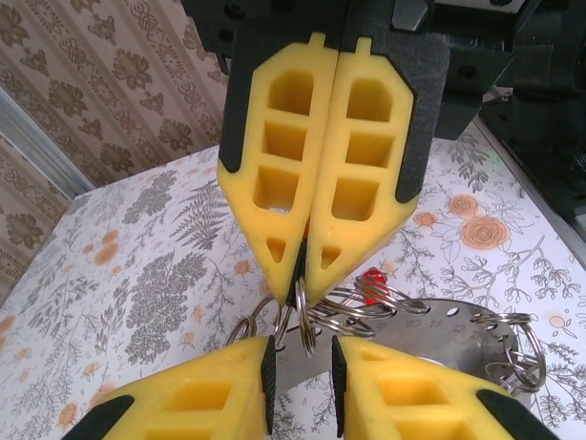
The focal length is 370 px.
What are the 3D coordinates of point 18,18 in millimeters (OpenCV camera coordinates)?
(-430, -316, 580)

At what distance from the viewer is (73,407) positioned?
36.9cm

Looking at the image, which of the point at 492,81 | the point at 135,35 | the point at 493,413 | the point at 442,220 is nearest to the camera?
the point at 493,413

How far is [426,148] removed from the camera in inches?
3.52

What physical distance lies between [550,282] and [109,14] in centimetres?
67.7

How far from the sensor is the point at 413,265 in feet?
1.107

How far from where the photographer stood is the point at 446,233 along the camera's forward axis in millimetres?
348

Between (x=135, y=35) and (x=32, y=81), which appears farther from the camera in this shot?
(x=32, y=81)

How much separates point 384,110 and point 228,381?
71 millimetres

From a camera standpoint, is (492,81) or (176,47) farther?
(176,47)

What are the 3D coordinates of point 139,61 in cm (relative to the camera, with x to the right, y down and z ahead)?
(-25.9, -26.8, 62.5)

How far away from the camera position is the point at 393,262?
347mm

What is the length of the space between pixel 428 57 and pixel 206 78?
62.2 cm

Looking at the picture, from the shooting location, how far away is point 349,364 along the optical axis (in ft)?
0.246

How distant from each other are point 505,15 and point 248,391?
0.120 meters

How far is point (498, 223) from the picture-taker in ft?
1.097

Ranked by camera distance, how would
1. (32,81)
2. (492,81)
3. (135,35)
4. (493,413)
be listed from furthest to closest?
1. (32,81)
2. (135,35)
3. (492,81)
4. (493,413)

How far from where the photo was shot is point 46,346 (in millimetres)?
450

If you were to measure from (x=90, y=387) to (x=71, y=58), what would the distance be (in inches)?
20.94

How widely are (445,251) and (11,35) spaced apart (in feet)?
2.374

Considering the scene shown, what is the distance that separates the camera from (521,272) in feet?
0.964

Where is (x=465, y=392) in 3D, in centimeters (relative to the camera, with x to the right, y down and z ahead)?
(2.9, 2.9, 6.3)
